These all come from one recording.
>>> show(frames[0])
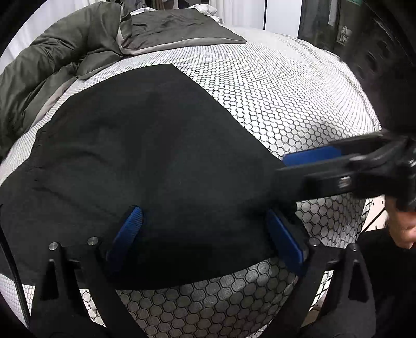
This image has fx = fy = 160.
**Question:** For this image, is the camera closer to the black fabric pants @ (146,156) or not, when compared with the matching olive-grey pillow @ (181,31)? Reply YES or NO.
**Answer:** YES.

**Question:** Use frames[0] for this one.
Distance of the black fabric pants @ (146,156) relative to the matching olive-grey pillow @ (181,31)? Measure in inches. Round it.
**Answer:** 25

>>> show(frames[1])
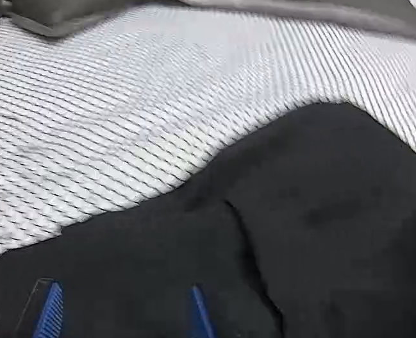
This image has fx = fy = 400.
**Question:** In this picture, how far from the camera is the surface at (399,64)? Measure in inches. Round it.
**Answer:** 18

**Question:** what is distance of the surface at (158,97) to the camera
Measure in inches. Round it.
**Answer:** 14

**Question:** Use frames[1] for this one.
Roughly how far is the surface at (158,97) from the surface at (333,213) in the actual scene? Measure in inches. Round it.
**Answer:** 8

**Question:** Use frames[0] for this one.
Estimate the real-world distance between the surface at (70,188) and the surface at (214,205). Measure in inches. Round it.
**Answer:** 8

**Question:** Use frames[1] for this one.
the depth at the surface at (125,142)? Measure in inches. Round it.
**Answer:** 12

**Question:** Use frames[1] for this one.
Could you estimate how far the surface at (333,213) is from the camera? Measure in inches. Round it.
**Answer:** 9

